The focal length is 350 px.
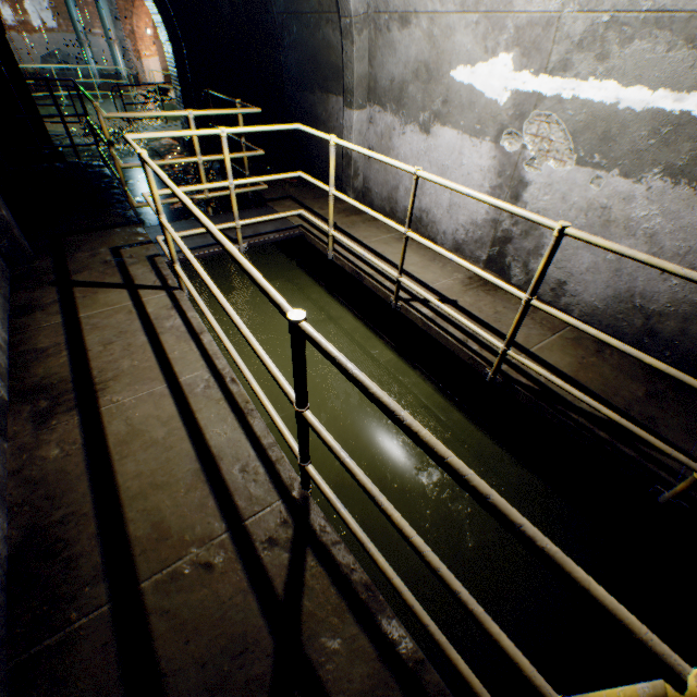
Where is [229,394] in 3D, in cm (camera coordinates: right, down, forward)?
(-87, 34, 255)

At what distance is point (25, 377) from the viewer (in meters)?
2.57

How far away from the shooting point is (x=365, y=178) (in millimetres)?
5453

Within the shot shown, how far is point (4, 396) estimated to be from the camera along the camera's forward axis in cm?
238

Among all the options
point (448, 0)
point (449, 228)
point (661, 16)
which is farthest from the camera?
point (449, 228)

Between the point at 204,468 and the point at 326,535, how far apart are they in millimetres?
840

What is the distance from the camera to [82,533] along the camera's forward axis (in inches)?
71.4

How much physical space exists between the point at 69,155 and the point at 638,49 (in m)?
12.5

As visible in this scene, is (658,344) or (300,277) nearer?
(658,344)

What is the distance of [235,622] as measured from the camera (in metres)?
1.57

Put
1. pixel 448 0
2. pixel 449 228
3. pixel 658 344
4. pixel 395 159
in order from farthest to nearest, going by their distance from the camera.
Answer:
pixel 395 159, pixel 449 228, pixel 448 0, pixel 658 344

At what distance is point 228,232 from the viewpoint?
15.2 ft

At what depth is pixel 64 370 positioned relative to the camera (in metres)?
2.64

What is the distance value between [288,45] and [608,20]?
16.7 ft

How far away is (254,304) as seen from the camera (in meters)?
5.12

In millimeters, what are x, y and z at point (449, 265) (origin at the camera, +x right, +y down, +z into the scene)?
(1231, -1018, 4258)

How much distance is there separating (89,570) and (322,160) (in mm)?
6387

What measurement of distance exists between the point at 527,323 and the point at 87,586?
12.3 ft

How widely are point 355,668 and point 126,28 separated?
2623 centimetres

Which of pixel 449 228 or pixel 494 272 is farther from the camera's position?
pixel 449 228

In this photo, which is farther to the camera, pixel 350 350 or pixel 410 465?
pixel 350 350

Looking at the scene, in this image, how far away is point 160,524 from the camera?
187 centimetres

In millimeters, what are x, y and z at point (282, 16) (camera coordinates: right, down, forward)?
(-1052, -5293, 5562)
